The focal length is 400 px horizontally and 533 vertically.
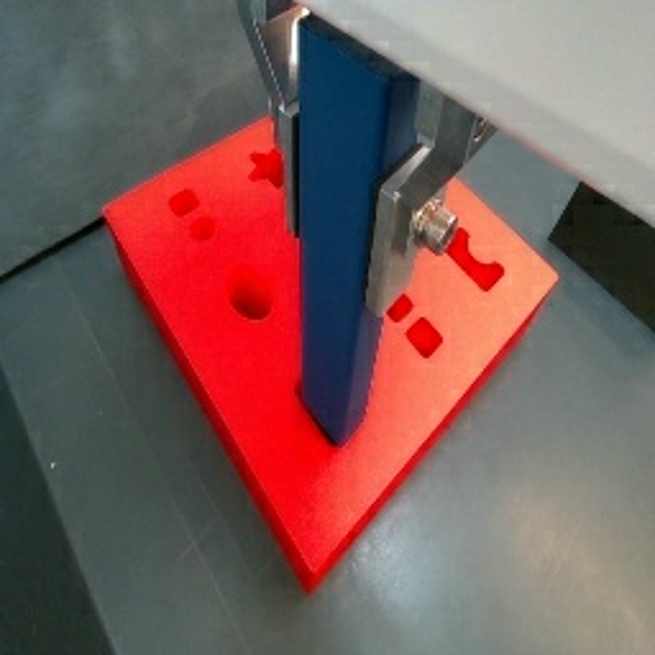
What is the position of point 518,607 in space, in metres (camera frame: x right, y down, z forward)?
(0.116, 0.121, 0.231)

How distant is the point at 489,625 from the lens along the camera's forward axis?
0.226 metres

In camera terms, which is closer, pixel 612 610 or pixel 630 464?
pixel 612 610

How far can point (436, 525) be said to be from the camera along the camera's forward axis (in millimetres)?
248

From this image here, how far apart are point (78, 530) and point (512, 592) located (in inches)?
10.10

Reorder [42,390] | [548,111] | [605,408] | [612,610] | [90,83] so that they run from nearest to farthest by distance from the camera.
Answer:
[548,111], [612,610], [42,390], [605,408], [90,83]

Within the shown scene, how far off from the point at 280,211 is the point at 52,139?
18.6cm

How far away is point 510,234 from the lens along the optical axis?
295mm

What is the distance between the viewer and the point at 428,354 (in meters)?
0.264

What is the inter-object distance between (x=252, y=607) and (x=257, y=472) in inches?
2.52

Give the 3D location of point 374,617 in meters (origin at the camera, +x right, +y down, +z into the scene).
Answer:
(0.031, 0.121, 0.223)

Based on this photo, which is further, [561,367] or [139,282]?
[561,367]

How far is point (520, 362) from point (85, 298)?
33.5cm

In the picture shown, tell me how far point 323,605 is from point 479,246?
20.7 cm

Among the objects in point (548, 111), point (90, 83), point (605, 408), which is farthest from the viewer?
point (90, 83)

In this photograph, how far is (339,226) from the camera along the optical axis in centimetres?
13.1

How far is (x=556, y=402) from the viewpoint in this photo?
0.294 meters

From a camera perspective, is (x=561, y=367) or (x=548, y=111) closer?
(x=548, y=111)

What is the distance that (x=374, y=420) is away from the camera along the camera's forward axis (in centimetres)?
22.1

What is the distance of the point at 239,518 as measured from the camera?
0.241m

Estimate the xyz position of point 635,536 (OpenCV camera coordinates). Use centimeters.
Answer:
(20.3, 9.9, 25.5)

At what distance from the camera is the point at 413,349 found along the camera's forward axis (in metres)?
0.244

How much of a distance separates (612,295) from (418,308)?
8.35 inches
